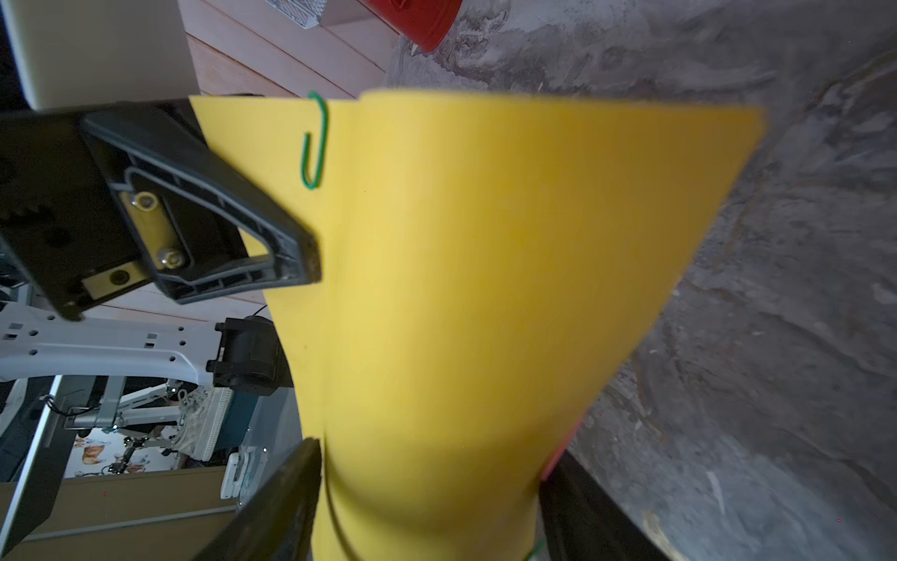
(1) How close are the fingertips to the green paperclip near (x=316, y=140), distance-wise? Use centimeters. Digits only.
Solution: 8.8
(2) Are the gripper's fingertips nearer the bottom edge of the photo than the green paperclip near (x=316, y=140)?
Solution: yes
